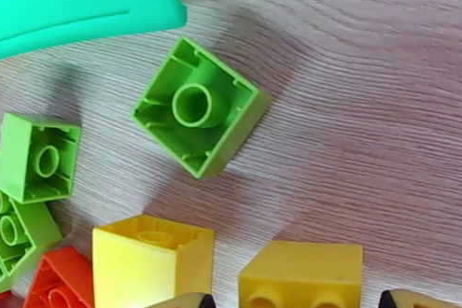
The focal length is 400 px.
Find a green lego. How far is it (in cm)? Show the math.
Position in the image: (200, 108)
Endpoints: (168, 151), (228, 67)
Apparent span = sqrt((228 - 168)^2 + (151 - 67)^2) = 103 px
True span ≈ 3.3 cm
Distance from the camera = focal length * true span / apparent span = 400 * 3.3 / 103 = 12.8 cm
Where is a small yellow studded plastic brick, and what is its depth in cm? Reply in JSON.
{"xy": [301, 289], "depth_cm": 8.9}
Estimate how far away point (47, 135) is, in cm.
13.4
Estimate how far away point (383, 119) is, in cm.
12.7
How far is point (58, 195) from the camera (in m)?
0.138
